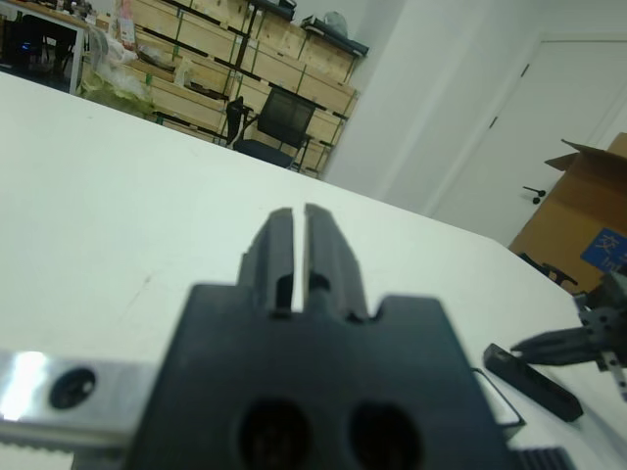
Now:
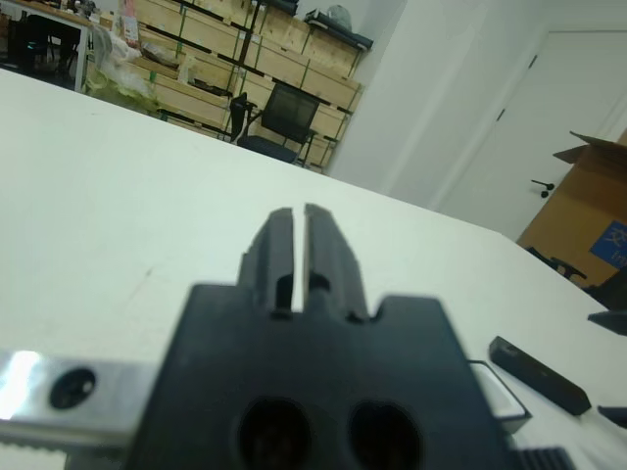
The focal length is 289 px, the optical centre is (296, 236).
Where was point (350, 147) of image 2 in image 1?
[345, 152]
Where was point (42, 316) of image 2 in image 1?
[40, 323]
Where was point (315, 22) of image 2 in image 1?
[312, 27]
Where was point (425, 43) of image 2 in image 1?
[420, 51]
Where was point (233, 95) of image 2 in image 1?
[229, 99]
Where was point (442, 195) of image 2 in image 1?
[435, 201]
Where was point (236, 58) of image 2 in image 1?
[233, 62]
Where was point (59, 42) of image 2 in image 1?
[54, 43]
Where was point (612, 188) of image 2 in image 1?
[602, 195]
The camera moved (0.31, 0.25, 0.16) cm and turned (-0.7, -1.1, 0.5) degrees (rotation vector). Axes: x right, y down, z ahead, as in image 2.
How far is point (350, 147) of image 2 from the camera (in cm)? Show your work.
Match in image 1: (345, 152)
Lens distortion: small
Corrected for the turn = (345, 152) rotated by (0.7, 1.1, -0.5) degrees = (350, 147)
Parallax in x = 350 - 350 = 0 px, too small to triangulate
Depth ≈ 269.9 cm
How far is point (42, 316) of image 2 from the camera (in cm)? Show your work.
Match in image 1: (40, 323)
Lens distortion: small
Corrected for the turn = (40, 323) rotated by (0.7, 1.1, -0.5) degrees = (51, 320)
Parallax in x = 51 - 42 = 9 px, too small to triangulate
Depth ≈ 15.6 cm
